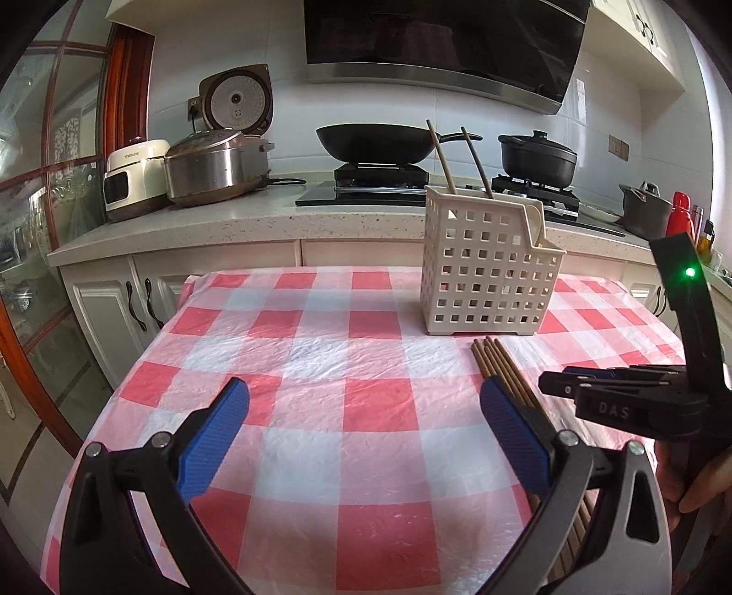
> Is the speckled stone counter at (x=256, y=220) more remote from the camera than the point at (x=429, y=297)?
Yep
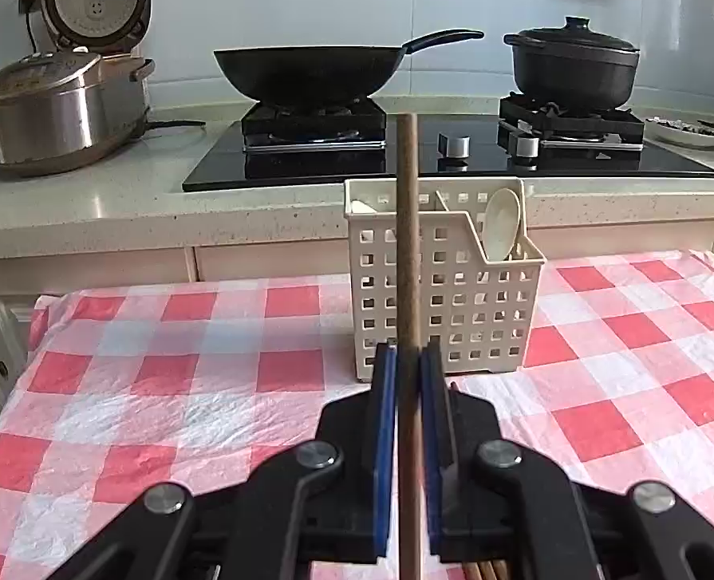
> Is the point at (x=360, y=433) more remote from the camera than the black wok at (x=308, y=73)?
Nope
